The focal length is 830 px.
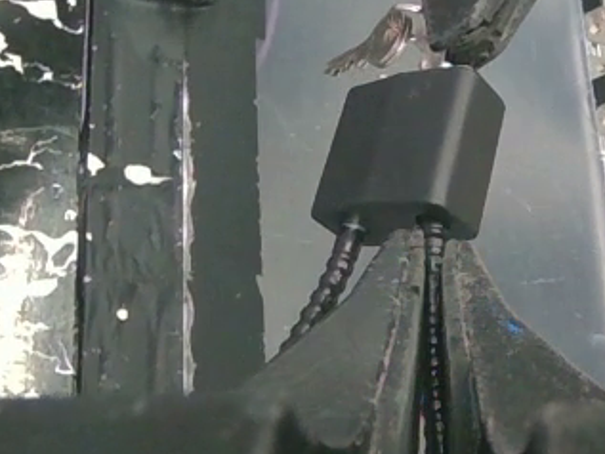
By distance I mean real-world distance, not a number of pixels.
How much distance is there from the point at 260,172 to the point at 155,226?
0.087 m

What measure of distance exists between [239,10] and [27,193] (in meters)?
0.210

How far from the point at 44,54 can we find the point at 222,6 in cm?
13.5

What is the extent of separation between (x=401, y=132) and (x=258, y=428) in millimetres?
115

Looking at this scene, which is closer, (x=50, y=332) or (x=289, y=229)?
(x=50, y=332)

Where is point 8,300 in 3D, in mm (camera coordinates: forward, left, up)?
(512, 165, -41)

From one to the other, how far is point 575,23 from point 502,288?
1.040ft

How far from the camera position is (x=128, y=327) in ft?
1.781

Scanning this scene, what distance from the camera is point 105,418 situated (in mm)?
36

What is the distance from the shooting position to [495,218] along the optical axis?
71.3 centimetres

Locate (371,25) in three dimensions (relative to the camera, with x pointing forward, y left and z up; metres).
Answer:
(0.683, -0.058, 0.169)

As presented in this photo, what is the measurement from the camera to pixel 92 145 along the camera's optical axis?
554 millimetres

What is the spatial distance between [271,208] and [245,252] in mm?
39

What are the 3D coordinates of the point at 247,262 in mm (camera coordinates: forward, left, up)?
(589, 35, -23)

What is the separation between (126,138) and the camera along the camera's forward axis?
0.565 m

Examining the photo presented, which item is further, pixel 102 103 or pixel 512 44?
pixel 512 44

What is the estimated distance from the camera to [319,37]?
65.7cm

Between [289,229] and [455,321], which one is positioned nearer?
[455,321]

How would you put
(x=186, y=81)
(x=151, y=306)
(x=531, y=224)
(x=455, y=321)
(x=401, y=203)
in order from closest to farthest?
(x=455, y=321), (x=401, y=203), (x=151, y=306), (x=186, y=81), (x=531, y=224)

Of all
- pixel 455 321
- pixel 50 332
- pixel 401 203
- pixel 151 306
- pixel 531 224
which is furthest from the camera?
pixel 531 224

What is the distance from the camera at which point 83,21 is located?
56.4 centimetres

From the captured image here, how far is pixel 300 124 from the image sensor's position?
0.632m

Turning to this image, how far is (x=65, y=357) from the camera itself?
52.0cm
